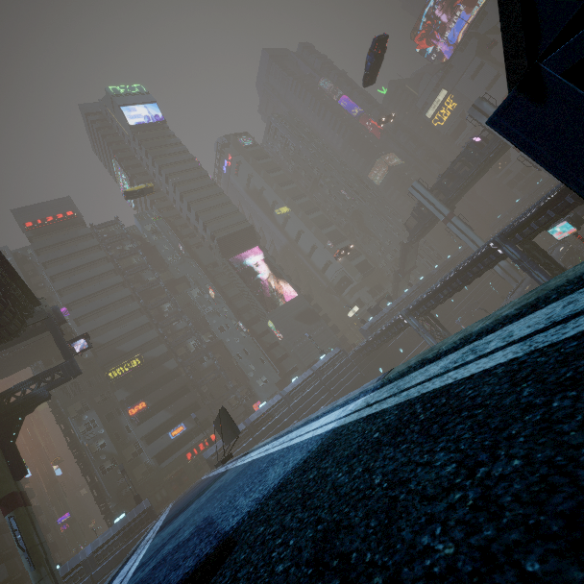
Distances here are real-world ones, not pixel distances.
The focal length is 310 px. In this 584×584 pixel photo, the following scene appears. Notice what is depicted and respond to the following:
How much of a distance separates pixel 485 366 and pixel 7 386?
101857mm

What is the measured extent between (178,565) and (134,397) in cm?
4828

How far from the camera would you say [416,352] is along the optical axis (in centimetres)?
5077

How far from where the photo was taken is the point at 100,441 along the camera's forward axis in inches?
1644

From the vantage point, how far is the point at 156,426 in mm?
43078

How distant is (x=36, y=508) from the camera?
4754 cm

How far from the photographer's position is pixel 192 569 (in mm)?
2586

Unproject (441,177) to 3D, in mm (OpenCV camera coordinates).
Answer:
(25561, -19688, 52601)

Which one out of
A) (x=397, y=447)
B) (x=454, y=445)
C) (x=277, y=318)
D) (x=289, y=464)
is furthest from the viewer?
(x=277, y=318)

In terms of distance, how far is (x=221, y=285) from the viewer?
2475 inches

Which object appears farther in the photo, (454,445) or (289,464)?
(289,464)

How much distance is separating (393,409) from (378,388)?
4.80 feet

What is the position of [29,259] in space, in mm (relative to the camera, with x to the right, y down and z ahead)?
(-45394, -5567, 52833)

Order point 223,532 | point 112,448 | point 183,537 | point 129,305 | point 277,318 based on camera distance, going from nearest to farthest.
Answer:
point 223,532 < point 183,537 < point 112,448 < point 129,305 < point 277,318

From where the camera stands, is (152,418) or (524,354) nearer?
(524,354)

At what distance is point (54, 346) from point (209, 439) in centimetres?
2564

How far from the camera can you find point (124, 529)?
30.2 meters

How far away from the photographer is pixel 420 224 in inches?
2241

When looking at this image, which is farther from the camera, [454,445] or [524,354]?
[524,354]

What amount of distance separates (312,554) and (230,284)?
64197 mm

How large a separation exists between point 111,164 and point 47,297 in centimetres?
4493

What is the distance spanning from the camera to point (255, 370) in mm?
54392

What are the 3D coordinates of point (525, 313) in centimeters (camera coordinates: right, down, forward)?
(165, 15, 218)
